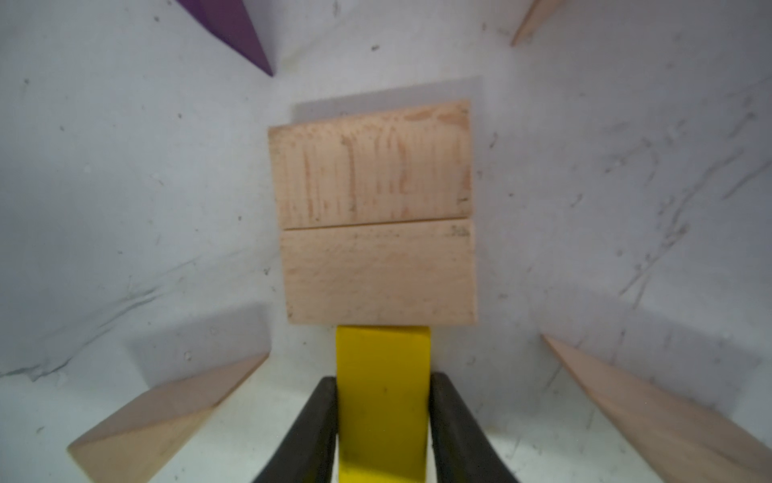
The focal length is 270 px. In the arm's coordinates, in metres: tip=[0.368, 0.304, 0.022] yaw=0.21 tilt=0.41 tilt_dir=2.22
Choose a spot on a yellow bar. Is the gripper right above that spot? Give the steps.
Yellow bar: at (382, 354)
Spot straight below the gripper: (383, 392)
Error right in the picture ≈ 0.001 m
Error up in the picture ≈ 0.018 m
Picture right, in the arm's axes = (cos(yaw), sin(yaw)) = (cos(0.21), sin(0.21)) = (0.978, 0.208)
Picture up, in the arm's axes = (-sin(yaw), cos(yaw)) = (-0.208, 0.978)
Move = error right × picture right + error up × picture up = 0.001 × (0.978, 0.208) + 0.018 × (-0.208, 0.978) = (-0.003, 0.018) m
Goal = tip + move = (0.368, 0.304) + (-0.003, 0.018) = (0.365, 0.322) m
Length of the move = √((-0.003)² + 0.018²) = 0.018 m
Lined up (within 0.02 m)? 0.018 < 0.02, so yes
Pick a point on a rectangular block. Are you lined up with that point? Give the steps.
Rectangular block: at (392, 274)
Spot straight below the gripper: (383, 392)
Error right in the picture ≈ 0.004 m
Error up in the picture ≈ 0.041 m
Picture right, in the arm's axes = (cos(yaw), sin(yaw)) = (cos(0.21), sin(0.21)) = (0.978, 0.208)
Picture up, in the arm's axes = (-sin(yaw), cos(yaw)) = (-0.208, 0.978)
Move = error right × picture right + error up × picture up = 0.004 × (0.978, 0.208) + 0.041 × (-0.208, 0.978) = (-0.005, 0.041) m
Goal = tip + move = (0.368, 0.304) + (-0.005, 0.041) = (0.363, 0.345) m
Length of the move = √((-0.005)² + 0.041²) = 0.041 m
Lined up (within 0.02 m)? 0.041 ≥ 0.02, so no
